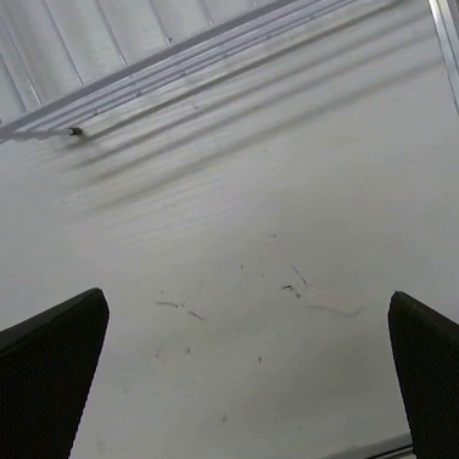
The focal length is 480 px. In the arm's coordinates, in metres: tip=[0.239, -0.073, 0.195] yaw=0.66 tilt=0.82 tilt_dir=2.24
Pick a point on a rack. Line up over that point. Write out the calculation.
Rack: at (20, 45)
Going straight down, the gripper lands at: (262, 255)
Error right in the picture ≈ -0.165 m
Error up in the picture ≈ 0.142 m
Picture right, in the arm's axes = (cos(yaw), sin(yaw)) = (cos(0.66), sin(0.66)) = (0.790, 0.613)
Picture up, in the arm's axes = (-sin(yaw), cos(yaw)) = (-0.613, 0.790)
Move = error right × picture right + error up × picture up = -0.165 × (0.790, 0.613) + 0.142 × (-0.613, 0.790) = (-0.217, 0.011) m
Goal = tip + move = (0.239, -0.073) + (-0.217, 0.011) = (0.022, -0.062) m
Length of the move = √((-0.217)² + 0.011²) = 0.217 m
Lined up before moving (within 0.02 m)? 0.217 ≥ 0.02, so no
